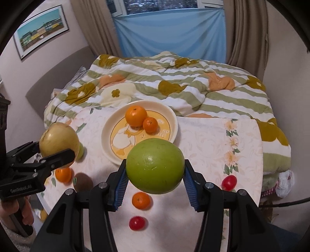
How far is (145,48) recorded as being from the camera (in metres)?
1.25

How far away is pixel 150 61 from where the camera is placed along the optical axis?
0.95m

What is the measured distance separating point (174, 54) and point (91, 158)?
4.123ft

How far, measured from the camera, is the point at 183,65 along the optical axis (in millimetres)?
913

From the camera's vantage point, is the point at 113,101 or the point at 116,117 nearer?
the point at 116,117

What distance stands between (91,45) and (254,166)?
1944 millimetres

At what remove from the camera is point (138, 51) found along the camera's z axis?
130.9 cm

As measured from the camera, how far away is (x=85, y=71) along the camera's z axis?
1.16 meters

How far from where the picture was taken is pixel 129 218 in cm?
19.1

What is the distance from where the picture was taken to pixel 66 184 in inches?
9.97

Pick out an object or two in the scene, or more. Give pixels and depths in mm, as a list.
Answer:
- small orange [150,125]: 281 mm
- table [209,139]: 268 mm
- cream plate [173,116]: 285 mm
- brown kiwi [83,183]: 215 mm
- green apple [155,167]: 85 mm

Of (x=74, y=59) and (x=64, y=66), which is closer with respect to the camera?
(x=64, y=66)

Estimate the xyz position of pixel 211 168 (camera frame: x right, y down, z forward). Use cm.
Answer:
(11.9, 7.8, 22.5)

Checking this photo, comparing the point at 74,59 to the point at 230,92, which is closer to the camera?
the point at 230,92

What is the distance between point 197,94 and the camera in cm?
59.4

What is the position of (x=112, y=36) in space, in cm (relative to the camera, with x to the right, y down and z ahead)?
(-53.1, -116.7, 103.0)

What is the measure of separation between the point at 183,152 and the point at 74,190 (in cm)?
23.2
